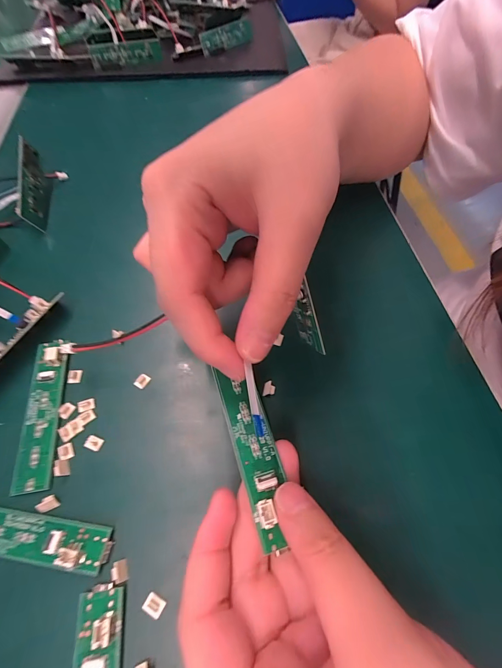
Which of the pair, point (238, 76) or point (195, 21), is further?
point (195, 21)

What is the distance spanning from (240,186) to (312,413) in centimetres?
12.7

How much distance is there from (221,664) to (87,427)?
122 mm

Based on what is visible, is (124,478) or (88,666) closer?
(88,666)

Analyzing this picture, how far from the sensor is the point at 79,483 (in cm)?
15.7

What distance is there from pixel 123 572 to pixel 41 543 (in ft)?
0.129

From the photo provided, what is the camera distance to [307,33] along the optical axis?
0.766 m

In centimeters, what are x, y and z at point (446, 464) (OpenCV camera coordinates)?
(10.6, 7.1, 17.2)

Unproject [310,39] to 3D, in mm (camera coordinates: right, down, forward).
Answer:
(144, -713, 767)

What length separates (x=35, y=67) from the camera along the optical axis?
390 millimetres

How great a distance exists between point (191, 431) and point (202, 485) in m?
0.028

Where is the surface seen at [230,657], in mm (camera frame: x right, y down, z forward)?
(-6, 92, 90)

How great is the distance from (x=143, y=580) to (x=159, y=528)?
20mm

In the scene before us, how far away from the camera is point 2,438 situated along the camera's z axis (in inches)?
6.62

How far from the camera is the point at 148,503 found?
154 millimetres

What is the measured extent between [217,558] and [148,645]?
0.184 ft

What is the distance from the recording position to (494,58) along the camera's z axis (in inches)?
7.31

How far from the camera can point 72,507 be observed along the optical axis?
0.152 metres

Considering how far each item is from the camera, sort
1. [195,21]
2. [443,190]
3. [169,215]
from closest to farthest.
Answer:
[169,215]
[443,190]
[195,21]

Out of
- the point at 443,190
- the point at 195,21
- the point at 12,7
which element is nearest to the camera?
the point at 443,190

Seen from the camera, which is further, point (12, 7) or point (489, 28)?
point (12, 7)

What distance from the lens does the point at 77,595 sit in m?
0.132

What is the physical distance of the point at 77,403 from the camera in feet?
0.581
